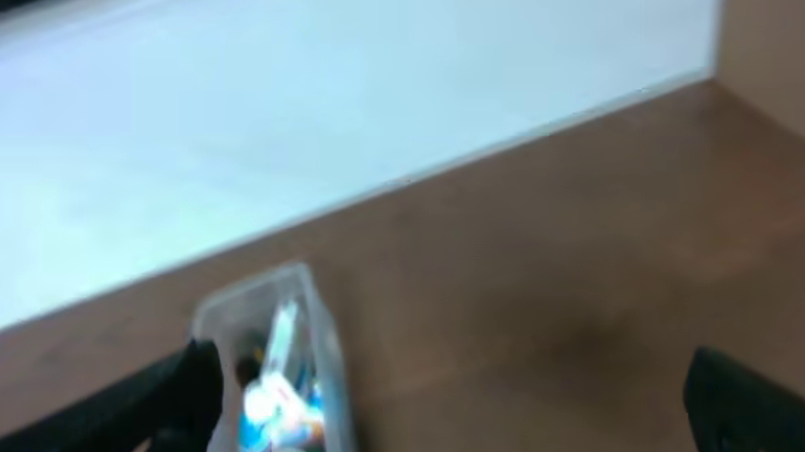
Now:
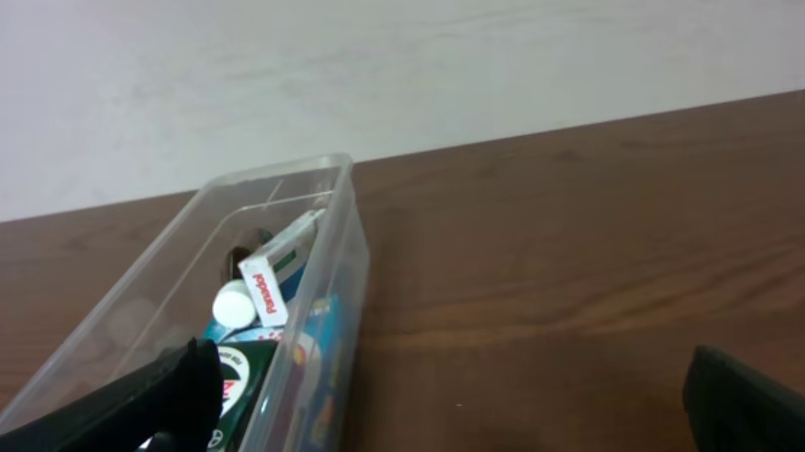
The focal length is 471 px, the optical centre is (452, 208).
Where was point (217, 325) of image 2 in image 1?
[249, 419]
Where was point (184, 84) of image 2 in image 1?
[119, 198]
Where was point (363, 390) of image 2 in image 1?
[366, 433]
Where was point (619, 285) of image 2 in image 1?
[513, 316]
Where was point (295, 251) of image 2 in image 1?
[292, 354]
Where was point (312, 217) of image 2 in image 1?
[290, 314]
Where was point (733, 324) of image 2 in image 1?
[581, 334]
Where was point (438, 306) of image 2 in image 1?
[398, 357]
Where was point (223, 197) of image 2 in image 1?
[214, 317]
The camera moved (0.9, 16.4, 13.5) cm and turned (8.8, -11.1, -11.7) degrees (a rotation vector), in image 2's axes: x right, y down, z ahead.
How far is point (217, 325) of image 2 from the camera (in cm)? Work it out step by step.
Same point in image 1: (249, 419)
Lens distortion: small
Corrected for the turn = (249, 419) rotated by (-8.8, 11.1, 11.7) degrees = (294, 455)
Disparity in y = 455 − 325 = 130 px
Pixels from centre = 455 − 208 = 247 px
Depth = (focal length × move down − pixels from centre × move ahead) / disparity = (471 × 16.4 − 247 × 13.5) / 130 = (7724.4 − 3334.5) / 130 = 4389.9 / 130 = 33.8 cm
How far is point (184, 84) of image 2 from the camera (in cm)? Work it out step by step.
Same point in image 1: (119, 198)
Lens distortion: small
Corrected for the turn = (119, 198) rotated by (-8.8, 11.1, 11.7) degrees = (241, 216)
Disparity in y = 216 − 84 = 132 px
Pixels from centre = 216 − 208 = 8 px
Depth = (focal length × move down − pixels from centre × move ahead) / disparity = (471 × 16.4 − 8 × 13.5) / 132 = (7724.4 − 108) / 132 = 7616.4 / 132 = 57.7 cm
